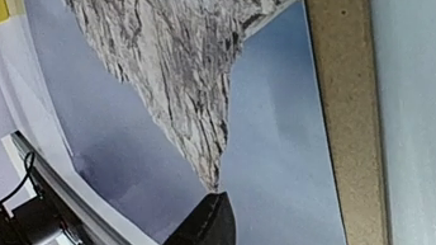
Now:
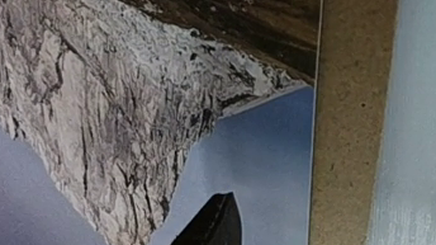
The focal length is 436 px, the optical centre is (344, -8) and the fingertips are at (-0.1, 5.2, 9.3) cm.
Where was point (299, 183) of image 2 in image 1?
[311, 97]
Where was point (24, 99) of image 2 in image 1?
[122, 46]
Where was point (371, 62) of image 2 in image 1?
out of view
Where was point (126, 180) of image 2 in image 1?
[195, 107]
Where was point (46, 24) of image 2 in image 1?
out of view
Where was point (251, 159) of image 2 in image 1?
[273, 75]
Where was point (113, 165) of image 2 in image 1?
[184, 94]
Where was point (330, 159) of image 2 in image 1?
[328, 71]
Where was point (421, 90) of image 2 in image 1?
out of view
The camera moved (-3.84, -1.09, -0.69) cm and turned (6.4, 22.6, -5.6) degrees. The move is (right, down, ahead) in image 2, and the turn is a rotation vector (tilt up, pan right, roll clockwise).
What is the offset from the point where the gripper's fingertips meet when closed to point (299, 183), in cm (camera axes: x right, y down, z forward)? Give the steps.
Same point in image 1: (311, 97)
Lens distortion: noticeable, but triangulation still works here
With the camera's turn undone = (311, 97) rotated by (-6.4, -22.6, 5.6) degrees = (102, 154)
Shift in x = 102 - 299 = -197 px
Pixels from centre = 102 - 344 = -242 px
Depth = (focal length * move right - pixels from centre * move ahead) / shift = (436 * (-3.84) - (-242) * (-0.69)) / (-197) = (-1674.24 - 166.98) / (-197) = -1841.22 / (-197) = 9.3 cm
Right of the camera ≈ -1.0 cm
Down from the camera ≈ 4.4 cm
From the fingertips = (right, down, depth) - fingertips = (-1.0, 4.4, 9.3) - (-0.1, 5.2, 9.3) = (-0.9, -0.8, 0.0) cm
Between the fingers? yes
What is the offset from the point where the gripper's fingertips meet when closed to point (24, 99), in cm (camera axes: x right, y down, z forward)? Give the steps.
Same point in image 1: (122, 46)
Lens distortion: too large to triangulate
Depth by eye ≈ 11.7 cm
Right of the camera ≈ -10.8 cm
Down from the camera ≈ 3.6 cm
From the fingertips = (right, down, depth) - fingertips = (-10.8, 3.6, 11.7) - (-0.1, 5.2, 9.3) = (-10.7, -1.6, 2.4) cm
Between the fingers? no
